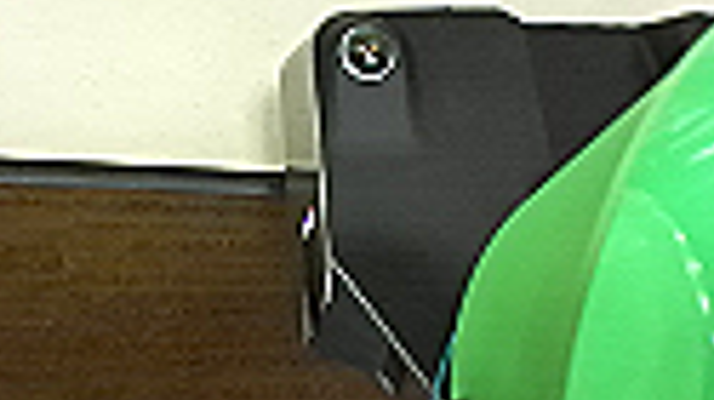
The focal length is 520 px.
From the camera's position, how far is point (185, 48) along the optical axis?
2.522 feet

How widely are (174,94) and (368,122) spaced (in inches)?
15.39

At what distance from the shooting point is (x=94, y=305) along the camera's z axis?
70.9cm

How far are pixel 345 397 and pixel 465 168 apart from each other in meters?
0.412

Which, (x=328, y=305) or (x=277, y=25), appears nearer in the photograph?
(x=328, y=305)

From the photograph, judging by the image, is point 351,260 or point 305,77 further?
point 305,77

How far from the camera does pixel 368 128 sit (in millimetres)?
486

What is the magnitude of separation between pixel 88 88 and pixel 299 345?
467 mm

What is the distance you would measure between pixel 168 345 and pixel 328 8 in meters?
0.550

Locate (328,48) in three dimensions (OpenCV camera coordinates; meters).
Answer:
(-0.027, -0.145, 0.496)

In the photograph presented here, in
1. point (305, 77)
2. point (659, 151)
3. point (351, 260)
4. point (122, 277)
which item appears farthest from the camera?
point (122, 277)

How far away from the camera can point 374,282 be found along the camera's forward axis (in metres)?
0.450

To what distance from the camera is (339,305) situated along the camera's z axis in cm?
45.8

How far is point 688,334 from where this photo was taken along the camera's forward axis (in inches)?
7.16

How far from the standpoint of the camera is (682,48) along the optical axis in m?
0.583

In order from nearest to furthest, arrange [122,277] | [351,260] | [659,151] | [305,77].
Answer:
[659,151], [351,260], [305,77], [122,277]

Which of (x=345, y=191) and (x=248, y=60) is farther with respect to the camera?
(x=248, y=60)

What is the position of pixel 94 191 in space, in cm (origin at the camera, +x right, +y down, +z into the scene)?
(-35.5, -1.2, 72.0)

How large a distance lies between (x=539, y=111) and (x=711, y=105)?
332mm

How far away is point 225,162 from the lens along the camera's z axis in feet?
2.460

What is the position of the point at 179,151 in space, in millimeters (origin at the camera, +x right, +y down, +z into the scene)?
(-249, -69, 744)

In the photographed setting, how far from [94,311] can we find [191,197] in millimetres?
195

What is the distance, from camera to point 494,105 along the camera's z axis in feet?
1.682
